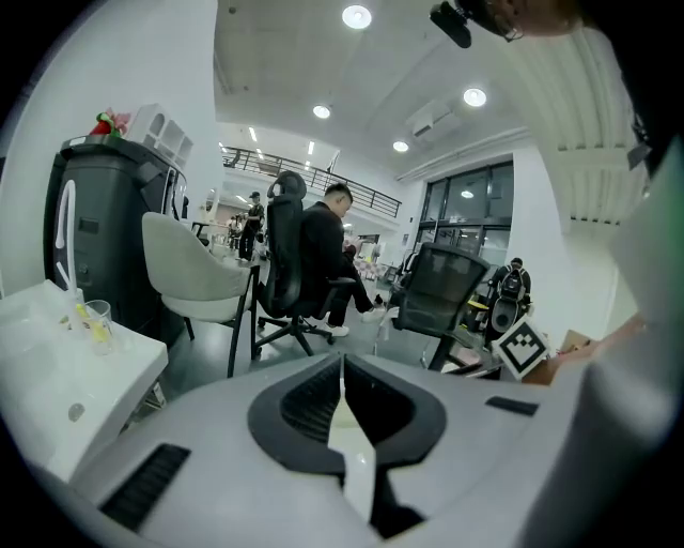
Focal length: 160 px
Input: What's the z-distance of point x=221, y=253 from the camera? Reply in plain English.
Output: By my estimate, point x=221, y=253 is 3.32 metres from the camera.
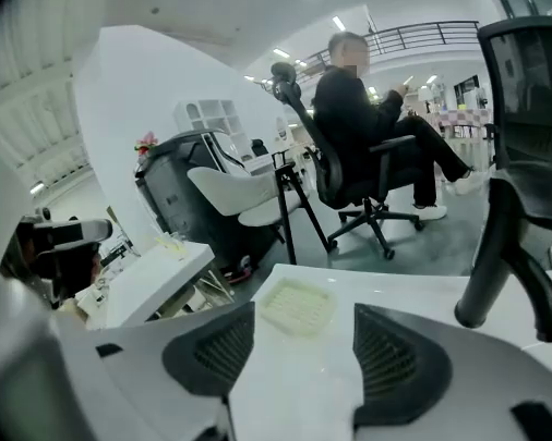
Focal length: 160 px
Input: What's the z-distance of point x=285, y=228 from the camera? Reply in plain English.
Output: By my estimate, point x=285, y=228 is 0.80 metres from the camera.
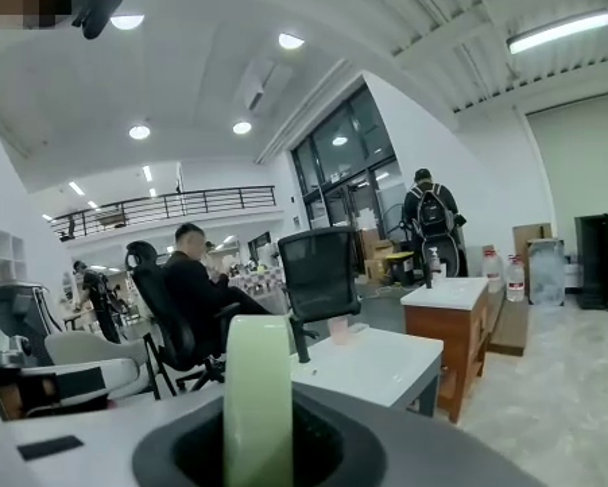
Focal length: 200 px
Input: What's the z-distance of point x=428, y=390 from the camera? Reply in plain English.
Output: By my estimate, point x=428, y=390 is 0.57 metres from the camera.
